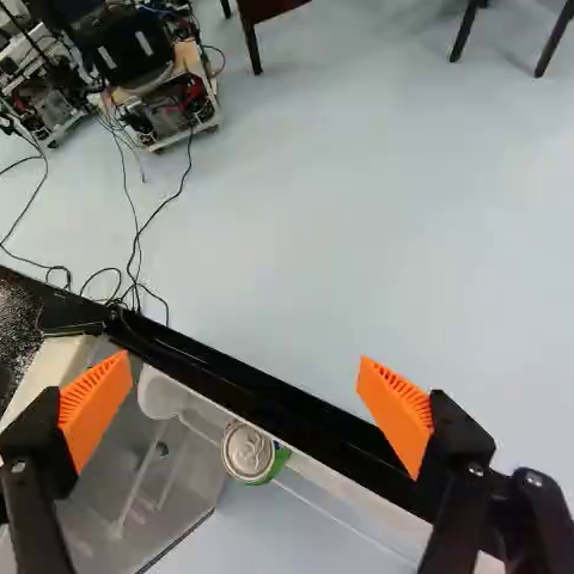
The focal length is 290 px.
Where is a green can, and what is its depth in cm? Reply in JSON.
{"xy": [249, 451], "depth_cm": 27.0}
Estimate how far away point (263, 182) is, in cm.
134.1
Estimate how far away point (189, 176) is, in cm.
149.0
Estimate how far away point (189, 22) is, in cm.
126.0
